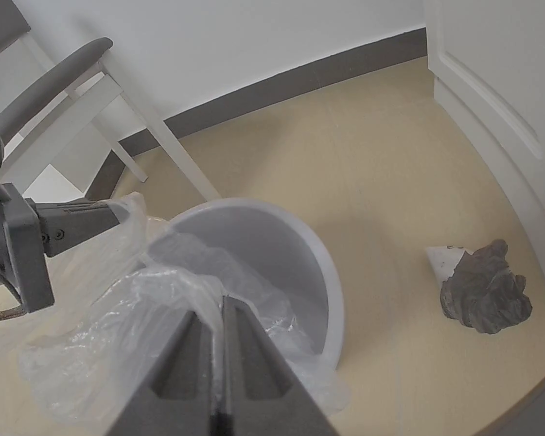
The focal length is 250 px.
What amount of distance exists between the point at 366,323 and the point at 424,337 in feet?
0.282

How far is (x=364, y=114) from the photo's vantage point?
0.603m

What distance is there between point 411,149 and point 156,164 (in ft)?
2.537

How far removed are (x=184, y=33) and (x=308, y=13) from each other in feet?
1.139

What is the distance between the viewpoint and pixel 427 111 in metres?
0.536

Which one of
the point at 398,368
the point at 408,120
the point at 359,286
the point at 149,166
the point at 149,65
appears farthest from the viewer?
the point at 149,166

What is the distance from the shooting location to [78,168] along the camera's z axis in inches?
26.41

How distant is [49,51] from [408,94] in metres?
1.115

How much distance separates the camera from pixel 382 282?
1.305ft

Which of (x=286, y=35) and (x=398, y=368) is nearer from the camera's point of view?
(x=398, y=368)

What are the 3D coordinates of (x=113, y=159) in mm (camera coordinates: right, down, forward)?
(-611, -212, 826)

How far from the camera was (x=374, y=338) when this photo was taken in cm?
35.9

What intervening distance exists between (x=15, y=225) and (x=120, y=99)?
0.839 m

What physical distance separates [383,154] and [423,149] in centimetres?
8.5

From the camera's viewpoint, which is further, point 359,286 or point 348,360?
point 359,286

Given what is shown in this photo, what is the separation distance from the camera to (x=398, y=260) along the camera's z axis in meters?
0.407

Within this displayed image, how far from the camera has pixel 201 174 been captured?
0.513 meters

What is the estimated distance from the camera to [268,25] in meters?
0.552

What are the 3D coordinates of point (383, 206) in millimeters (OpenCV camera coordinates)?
(206, -17, 464)

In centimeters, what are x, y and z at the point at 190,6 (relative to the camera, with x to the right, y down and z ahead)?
(-19.1, -54.7, 48.4)

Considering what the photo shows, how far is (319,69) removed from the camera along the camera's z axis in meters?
0.670

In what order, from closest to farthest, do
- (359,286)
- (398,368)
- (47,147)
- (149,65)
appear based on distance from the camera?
(47,147), (398,368), (359,286), (149,65)

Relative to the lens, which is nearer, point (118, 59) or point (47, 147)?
point (47, 147)
